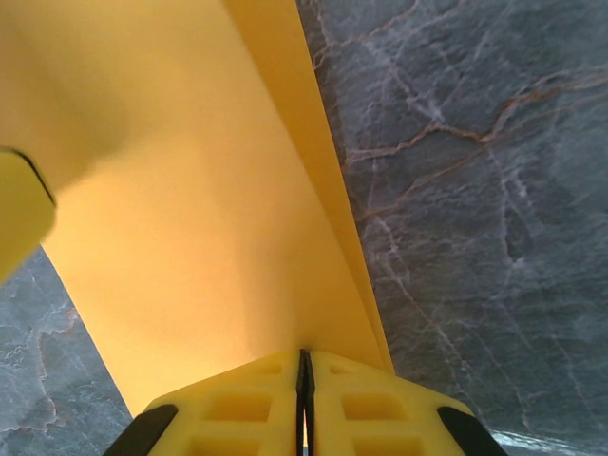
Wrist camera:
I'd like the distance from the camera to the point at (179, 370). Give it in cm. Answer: 10.8cm.
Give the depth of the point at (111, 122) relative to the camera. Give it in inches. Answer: 3.4in.
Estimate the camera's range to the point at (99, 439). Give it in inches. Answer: 5.6in.
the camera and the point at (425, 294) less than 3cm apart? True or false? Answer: False.
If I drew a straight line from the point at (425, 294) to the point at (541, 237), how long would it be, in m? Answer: 0.023m.
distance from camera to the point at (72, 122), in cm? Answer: 8.9cm.
